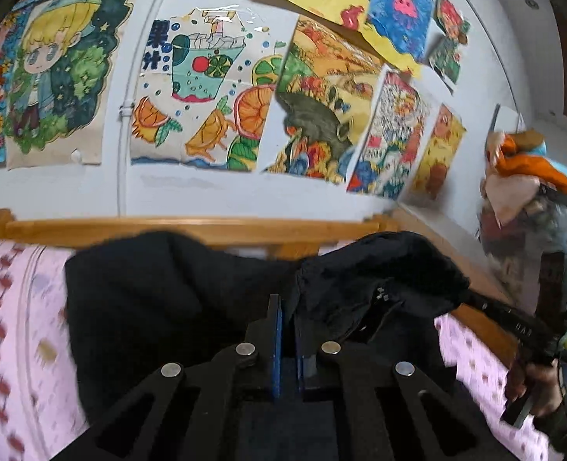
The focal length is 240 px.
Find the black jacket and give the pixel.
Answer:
[165, 300]

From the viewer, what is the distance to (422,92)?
0.56 m

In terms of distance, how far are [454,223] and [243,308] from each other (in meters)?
0.98

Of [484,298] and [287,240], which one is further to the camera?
[287,240]

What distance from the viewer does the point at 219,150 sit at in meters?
0.45

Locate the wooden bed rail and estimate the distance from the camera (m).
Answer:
(196,228), 0.446 m

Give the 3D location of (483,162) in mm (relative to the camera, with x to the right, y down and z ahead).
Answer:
(1128, -399, 968)

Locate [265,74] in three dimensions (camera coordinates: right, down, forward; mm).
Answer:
(-34, -301, 393)

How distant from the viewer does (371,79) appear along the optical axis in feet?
1.58

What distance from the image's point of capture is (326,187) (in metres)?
0.62

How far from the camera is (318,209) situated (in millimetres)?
642

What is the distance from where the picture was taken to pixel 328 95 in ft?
1.54

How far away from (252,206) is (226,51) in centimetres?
34.4

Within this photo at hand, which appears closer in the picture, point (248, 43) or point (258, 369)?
point (258, 369)

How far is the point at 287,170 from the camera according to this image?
54.1cm

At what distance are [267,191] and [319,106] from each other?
22.8 centimetres

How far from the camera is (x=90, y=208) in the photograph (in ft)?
1.22

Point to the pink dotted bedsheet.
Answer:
[21, 320]

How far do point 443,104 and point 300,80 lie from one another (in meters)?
0.58

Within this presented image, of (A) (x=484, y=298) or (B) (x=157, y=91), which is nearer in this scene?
(A) (x=484, y=298)
